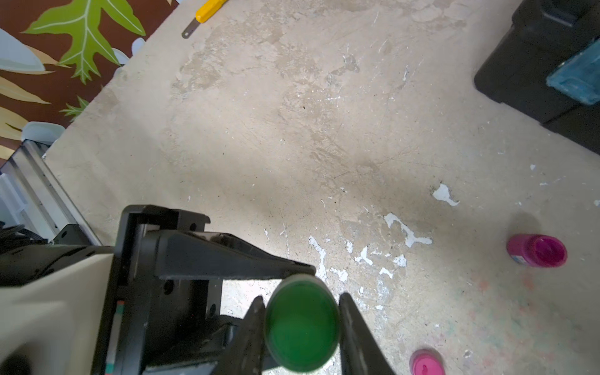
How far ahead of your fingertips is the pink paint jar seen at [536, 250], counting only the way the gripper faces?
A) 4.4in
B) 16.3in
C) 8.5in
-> A
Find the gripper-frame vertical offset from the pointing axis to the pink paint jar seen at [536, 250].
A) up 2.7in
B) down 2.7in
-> B
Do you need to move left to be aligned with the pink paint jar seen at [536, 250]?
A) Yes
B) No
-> B
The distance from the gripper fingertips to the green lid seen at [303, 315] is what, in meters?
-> 0.007m
